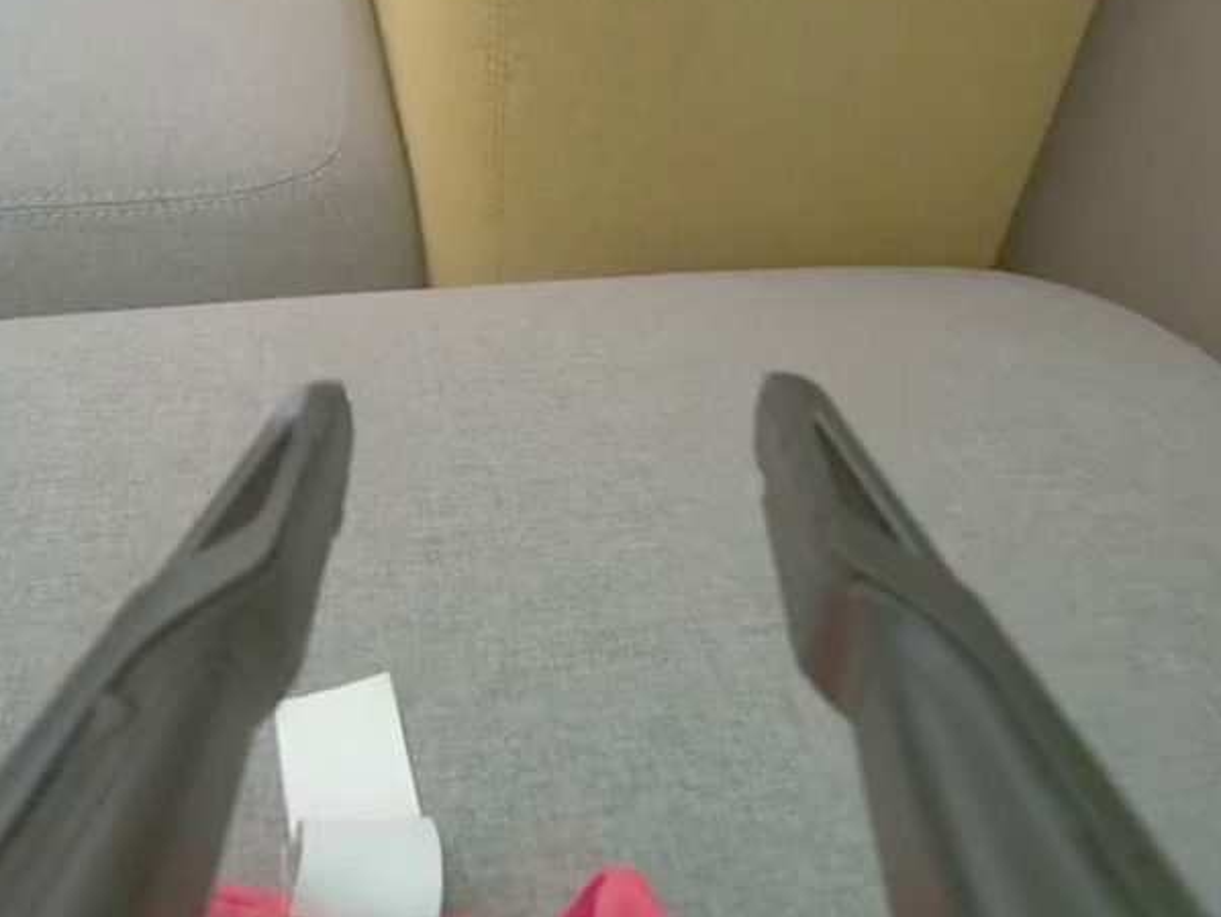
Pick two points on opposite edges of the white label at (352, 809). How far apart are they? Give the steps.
Physical size ≈ 2.5 cm
Endpoints: (286, 816), (418, 803)
Apparent size = √((418 - 286)² + (816 - 803)²) = 133 px
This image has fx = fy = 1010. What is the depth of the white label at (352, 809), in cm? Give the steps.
Depth = focal length · physical size / apparent size = 1010 · 2.5 / 133 = 19.0 cm
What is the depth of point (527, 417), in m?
0.300
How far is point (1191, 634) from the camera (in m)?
0.251
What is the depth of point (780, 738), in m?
0.216
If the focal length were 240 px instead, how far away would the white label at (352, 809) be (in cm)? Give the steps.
Depth = focal length · physical size / apparent size = 240 · 2.5 / 133 = 4.5 cm
